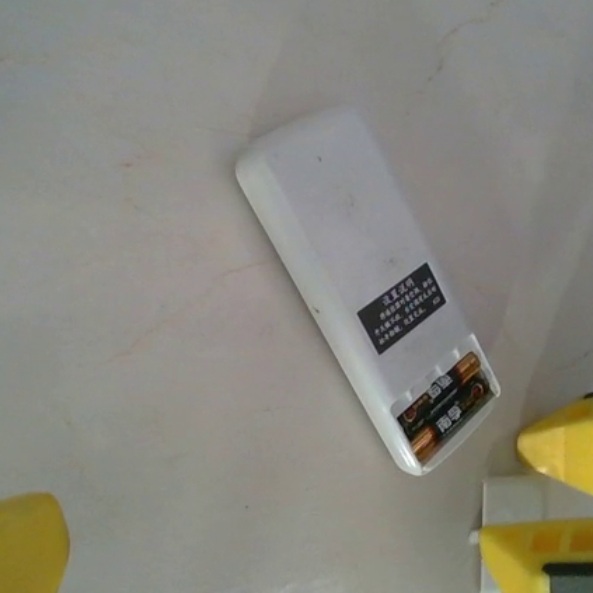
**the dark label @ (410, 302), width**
1.7 cm

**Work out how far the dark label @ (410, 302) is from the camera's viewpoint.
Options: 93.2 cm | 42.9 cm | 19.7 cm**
19.7 cm

